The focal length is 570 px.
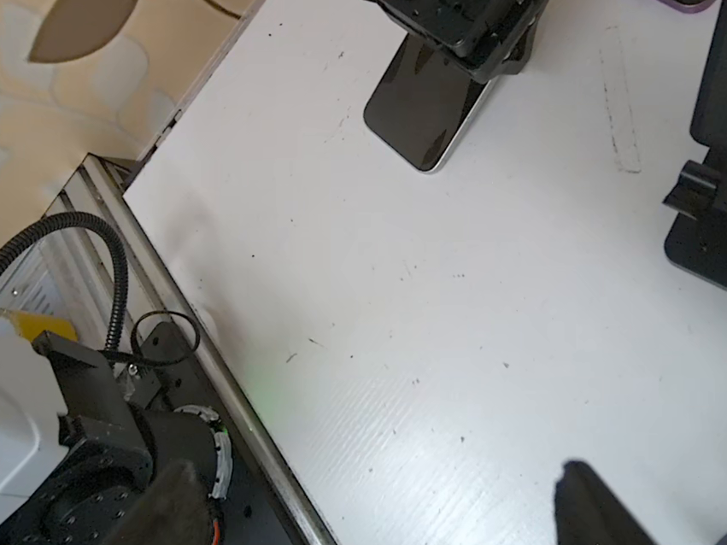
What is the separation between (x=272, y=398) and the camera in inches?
15.58

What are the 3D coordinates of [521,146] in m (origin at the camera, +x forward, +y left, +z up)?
(0.340, -0.097, 0.073)

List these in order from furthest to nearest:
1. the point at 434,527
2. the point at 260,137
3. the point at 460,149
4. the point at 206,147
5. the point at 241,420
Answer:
1. the point at 206,147
2. the point at 260,137
3. the point at 241,420
4. the point at 460,149
5. the point at 434,527

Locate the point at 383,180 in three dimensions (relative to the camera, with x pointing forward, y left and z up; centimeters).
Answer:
(38.5, -1.4, 6.1)

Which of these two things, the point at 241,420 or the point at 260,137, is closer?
the point at 241,420

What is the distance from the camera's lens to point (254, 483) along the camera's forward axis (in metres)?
0.378

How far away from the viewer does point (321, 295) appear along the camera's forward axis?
1.285ft

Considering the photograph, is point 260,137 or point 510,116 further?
point 260,137

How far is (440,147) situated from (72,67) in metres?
0.355

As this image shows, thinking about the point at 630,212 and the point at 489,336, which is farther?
the point at 489,336

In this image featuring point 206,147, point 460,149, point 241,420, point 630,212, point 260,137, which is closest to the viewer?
point 630,212

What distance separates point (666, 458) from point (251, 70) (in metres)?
0.387

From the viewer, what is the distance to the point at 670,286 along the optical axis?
0.948 ft

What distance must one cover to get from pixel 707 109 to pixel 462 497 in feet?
0.702

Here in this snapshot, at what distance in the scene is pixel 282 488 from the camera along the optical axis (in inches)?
14.74

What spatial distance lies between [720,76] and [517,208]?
0.137 m

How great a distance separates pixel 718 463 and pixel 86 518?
29.8 centimetres

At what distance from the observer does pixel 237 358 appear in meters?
0.418

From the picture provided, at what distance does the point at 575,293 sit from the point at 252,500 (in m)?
0.224

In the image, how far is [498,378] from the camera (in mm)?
324

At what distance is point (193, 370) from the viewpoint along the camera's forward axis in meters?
0.419

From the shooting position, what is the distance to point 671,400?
11.12 inches

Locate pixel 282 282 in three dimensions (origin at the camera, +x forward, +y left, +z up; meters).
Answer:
(0.410, 0.056, -0.003)
